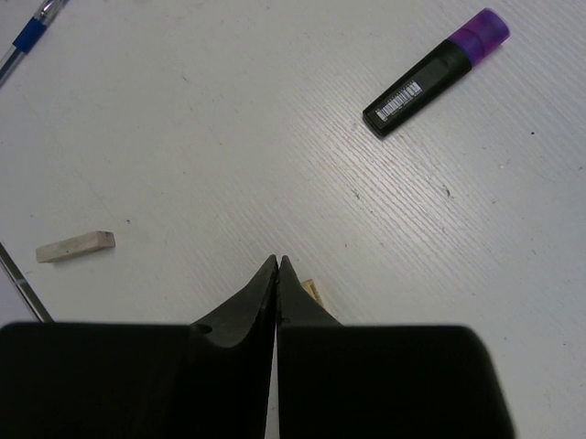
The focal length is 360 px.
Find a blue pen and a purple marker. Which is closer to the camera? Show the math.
Blue pen: pixel (35, 27), depth ≈ 29.9 cm
Purple marker: pixel (485, 32), depth ≈ 23.3 cm
Depths: 23.3 < 29.9
Closer: purple marker
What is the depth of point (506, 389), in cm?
23.1
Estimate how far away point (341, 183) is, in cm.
25.7
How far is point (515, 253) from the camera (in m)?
0.235
